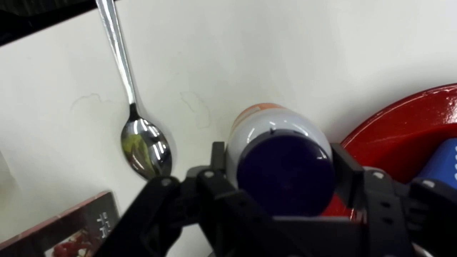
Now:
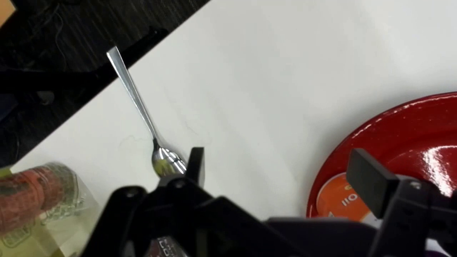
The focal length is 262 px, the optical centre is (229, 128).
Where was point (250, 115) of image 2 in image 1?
[270, 98]
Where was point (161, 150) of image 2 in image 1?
[138, 121]
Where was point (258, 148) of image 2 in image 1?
hidden
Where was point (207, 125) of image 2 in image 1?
[211, 100]
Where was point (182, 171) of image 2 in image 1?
[159, 153]
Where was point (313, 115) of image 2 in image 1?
[344, 114]
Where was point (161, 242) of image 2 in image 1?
hidden
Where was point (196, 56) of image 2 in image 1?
[217, 8]
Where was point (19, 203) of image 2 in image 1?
out of view
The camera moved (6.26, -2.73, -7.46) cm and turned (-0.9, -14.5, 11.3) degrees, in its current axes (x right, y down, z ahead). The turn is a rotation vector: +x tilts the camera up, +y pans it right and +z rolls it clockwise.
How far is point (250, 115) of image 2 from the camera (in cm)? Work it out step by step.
Same point in image 1: (270, 98)
Lens distortion: small
With the camera's turn undone = (270, 98) rotated by (0.9, 14.5, -11.3) degrees = (334, 77)
Shift in x = 334 - 250 = 84 px
Pixels from centre = 334 - 229 = 105 px
Depth = (focal length * move right - pixels from centre * move ahead) / shift = (262 * 6.26 - 105 * (-7.46)) / 84 = (1640.12 - (-783.3)) / 84 = 2423.42 / 84 = 28.9 cm
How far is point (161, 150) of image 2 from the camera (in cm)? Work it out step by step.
Same point in image 1: (138, 121)
Lens distortion: small
With the camera's turn undone = (138, 121) rotated by (0.9, 14.5, -11.3) degrees = (207, 128)
Shift in x = 207 - 161 = 46 px
Pixels from centre = 207 - 229 = -22 px
Depth = (focal length * move right - pixels from centre * move ahead) / shift = (262 * 6.26 - (-22) * (-7.46)) / 46 = (1640.12 - 164.12) / 46 = 1476 / 46 = 32.1 cm
